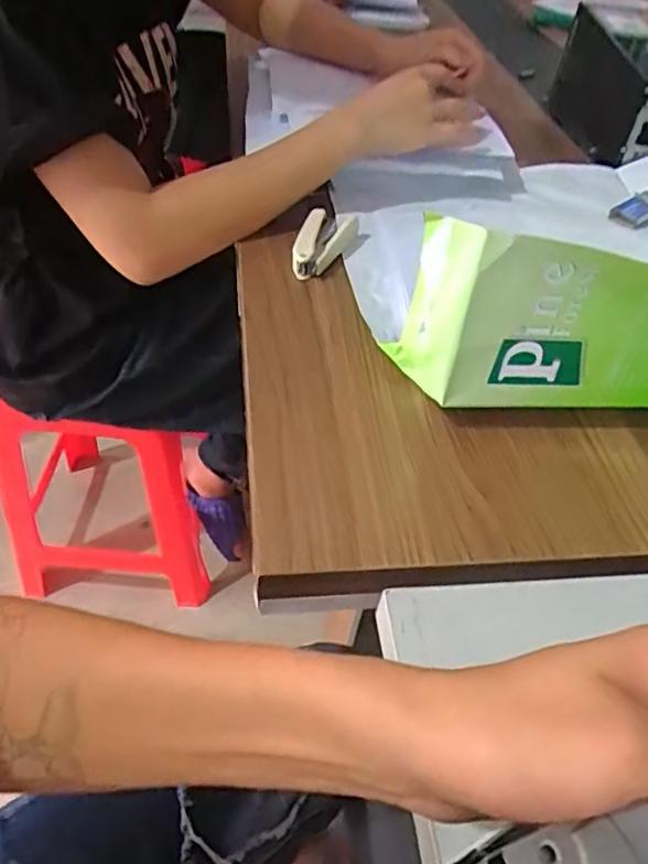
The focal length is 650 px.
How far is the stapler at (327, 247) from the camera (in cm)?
57.0
